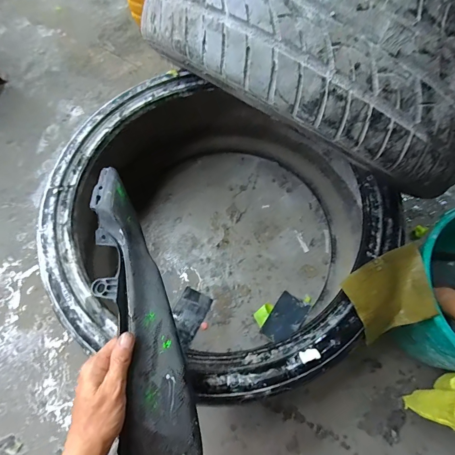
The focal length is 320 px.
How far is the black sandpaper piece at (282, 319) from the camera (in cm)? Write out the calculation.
Edges: (297, 298), (272, 341)
Actual span ≈ 11.0 cm
Span in the image = √((297 - 272)² + (341 - 298)²) = 50 px
Distance from the camera = focal length × actual span / span in the image = 320 × 11.0 / 50 = 70.4 cm
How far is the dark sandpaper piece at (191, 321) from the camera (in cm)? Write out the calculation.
Edges: (212, 299), (184, 351)
Actual span ≈ 13.4 cm
Span in the image = √((212 - 184)² + (351 - 299)²) = 59 px
Distance from the camera = focal length × actual span / span in the image = 320 × 13.4 / 59 = 72.7 cm
